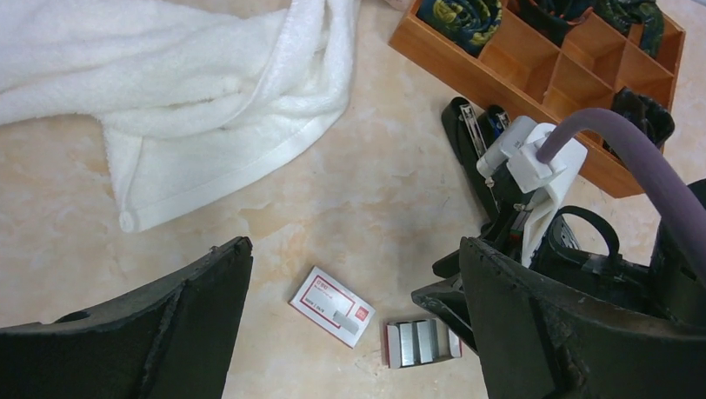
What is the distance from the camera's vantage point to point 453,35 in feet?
1.219

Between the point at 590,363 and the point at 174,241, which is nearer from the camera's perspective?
the point at 590,363

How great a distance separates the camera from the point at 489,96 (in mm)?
408

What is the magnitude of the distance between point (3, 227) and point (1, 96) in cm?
9.3

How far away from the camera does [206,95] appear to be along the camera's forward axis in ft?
0.982

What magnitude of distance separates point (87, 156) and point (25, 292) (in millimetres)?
107

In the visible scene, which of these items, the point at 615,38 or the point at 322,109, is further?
the point at 615,38

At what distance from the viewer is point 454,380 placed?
0.355m

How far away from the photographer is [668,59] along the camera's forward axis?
19.57 inches

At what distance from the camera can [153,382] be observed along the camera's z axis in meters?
0.076

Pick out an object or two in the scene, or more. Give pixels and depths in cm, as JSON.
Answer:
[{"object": "small red-edged drawer", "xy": [421, 342], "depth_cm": 34.2}, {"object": "red label", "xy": [332, 308], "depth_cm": 32.1}]

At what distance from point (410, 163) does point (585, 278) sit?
20.3 cm

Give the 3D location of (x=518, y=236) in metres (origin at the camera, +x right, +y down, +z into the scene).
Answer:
(0.101, 0.023, 0.227)

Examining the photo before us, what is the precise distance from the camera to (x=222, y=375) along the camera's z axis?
0.117 meters

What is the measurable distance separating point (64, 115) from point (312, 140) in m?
0.201

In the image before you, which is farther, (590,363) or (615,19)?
(615,19)

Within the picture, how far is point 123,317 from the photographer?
7.2 cm

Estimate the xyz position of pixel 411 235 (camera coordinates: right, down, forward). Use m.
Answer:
(0.058, 0.035, 0.370)
